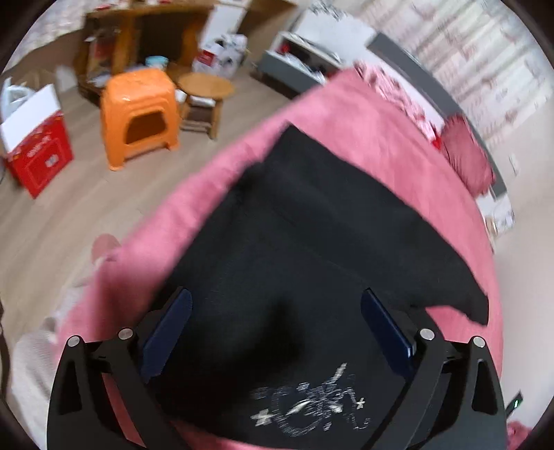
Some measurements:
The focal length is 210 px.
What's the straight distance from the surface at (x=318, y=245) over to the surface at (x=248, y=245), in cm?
About 7 cm apart.
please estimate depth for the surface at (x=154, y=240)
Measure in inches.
I'd estimate 7 in.
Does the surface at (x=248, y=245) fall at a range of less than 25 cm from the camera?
Yep
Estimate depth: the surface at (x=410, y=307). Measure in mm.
Its depth is about 229 mm.
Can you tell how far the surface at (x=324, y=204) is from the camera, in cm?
Approximately 24 cm.
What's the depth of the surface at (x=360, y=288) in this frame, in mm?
Depth: 202 mm.
